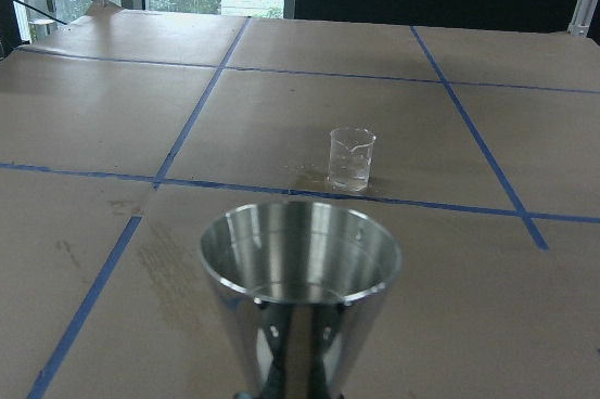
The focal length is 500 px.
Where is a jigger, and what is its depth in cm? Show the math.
Pixel: (285, 317)
Edges: (218, 305), (380, 305)
Size in the image = 380 − 218 = 162 px
Physical size ≈ 6.5 cm
Depth = focal length × physical size / size in the image = 500 × 6.5 / 162 = 20.1 cm
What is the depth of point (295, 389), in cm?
20.1
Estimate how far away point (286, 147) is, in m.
0.65
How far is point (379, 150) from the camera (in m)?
0.66
